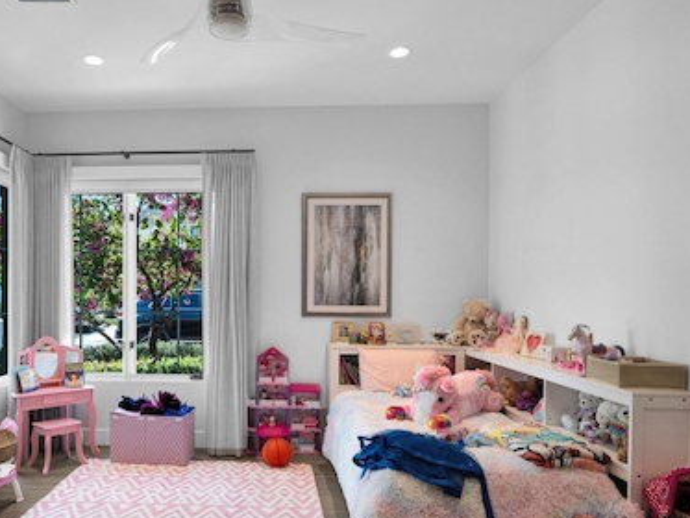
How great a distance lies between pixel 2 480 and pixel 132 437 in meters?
1.07

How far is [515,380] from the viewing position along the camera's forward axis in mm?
3792

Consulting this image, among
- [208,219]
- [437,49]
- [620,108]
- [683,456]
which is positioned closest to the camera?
[683,456]

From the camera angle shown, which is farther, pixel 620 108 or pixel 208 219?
pixel 208 219

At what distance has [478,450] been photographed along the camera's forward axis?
8.83ft

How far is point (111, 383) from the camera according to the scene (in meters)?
4.24

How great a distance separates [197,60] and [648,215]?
9.02ft

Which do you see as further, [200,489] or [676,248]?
[200,489]

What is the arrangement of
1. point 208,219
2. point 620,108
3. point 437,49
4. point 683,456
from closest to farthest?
point 683,456 → point 620,108 → point 437,49 → point 208,219

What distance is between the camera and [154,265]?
14.5ft

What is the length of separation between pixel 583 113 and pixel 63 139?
12.9 feet

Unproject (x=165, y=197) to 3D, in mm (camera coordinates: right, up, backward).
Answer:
(-1593, 550, -4467)

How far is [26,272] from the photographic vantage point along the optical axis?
4.00 metres

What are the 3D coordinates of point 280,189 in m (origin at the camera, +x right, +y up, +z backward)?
(-0.57, 0.59, -4.48)

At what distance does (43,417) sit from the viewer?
3.93 meters

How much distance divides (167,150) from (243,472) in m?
2.71

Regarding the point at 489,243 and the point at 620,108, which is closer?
the point at 620,108

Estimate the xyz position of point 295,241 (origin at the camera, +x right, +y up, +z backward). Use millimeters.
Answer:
(-445, 147, -4468)

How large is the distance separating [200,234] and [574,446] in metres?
3.17

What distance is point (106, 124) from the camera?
171 inches

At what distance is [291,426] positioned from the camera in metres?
4.24

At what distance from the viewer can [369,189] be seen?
457 centimetres

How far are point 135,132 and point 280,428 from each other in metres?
2.78
